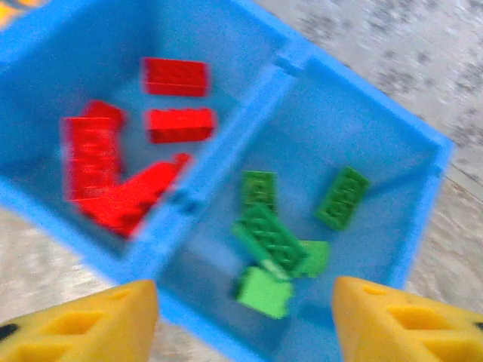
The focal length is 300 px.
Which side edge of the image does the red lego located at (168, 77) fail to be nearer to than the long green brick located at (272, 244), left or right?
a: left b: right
b
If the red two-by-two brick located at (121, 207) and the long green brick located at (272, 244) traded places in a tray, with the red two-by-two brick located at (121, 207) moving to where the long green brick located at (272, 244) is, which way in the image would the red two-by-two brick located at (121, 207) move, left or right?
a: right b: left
a
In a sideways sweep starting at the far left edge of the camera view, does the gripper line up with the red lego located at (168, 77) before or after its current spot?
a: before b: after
a
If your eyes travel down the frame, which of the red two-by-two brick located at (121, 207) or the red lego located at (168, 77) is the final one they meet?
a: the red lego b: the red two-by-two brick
b
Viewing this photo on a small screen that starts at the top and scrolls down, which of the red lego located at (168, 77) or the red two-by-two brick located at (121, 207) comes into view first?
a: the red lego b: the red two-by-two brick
a
